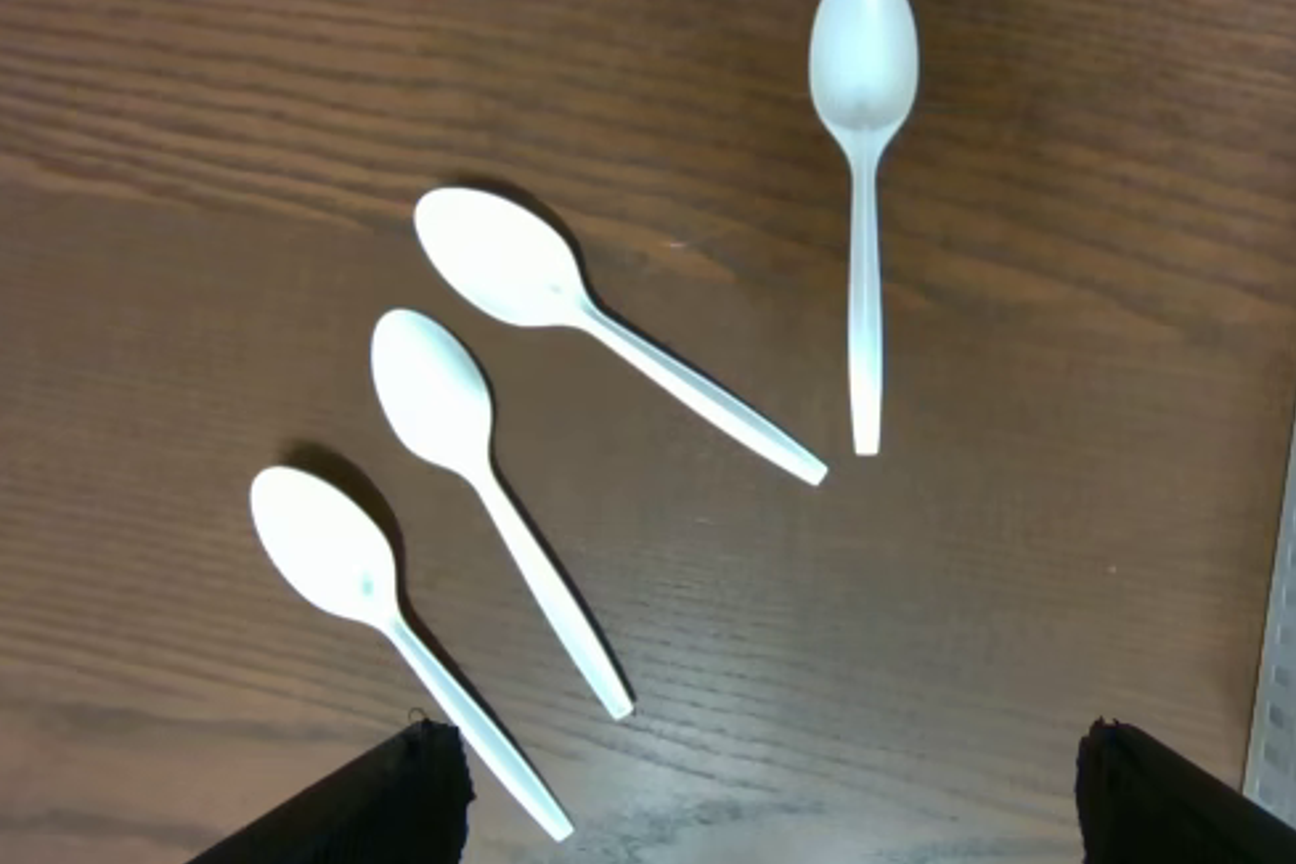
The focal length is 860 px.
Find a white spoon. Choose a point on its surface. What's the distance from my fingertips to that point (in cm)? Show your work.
Where the fingertips would meet: pixel (753, 770), depth ≈ 9.5 cm
White spoon: pixel (433, 393), depth ≈ 30.8 cm
Ahead = object depth − fingertip depth = 30.8 − 9.5 = 21.3 cm
Right of the fingertips ≈ -11.7 cm
Down from the fingertips ≈ -5.9 cm
Straight-line distance = √(ahead² + right² + down²) = √(21.3² + (-11.7)² + (-5.9)²) = 25.0 cm
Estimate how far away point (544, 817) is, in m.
0.314
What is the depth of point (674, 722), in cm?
31.3
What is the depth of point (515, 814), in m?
0.316
